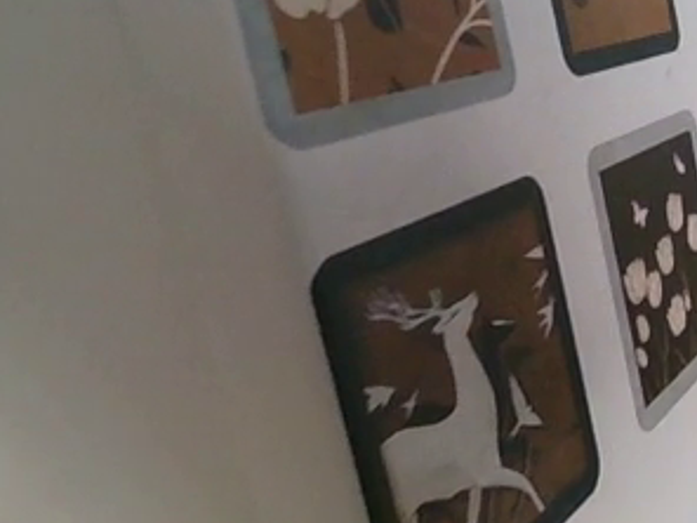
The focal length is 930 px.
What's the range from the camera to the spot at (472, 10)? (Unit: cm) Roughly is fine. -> 10
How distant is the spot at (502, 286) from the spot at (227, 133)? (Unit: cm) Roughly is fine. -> 4
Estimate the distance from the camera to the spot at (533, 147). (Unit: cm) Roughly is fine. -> 11
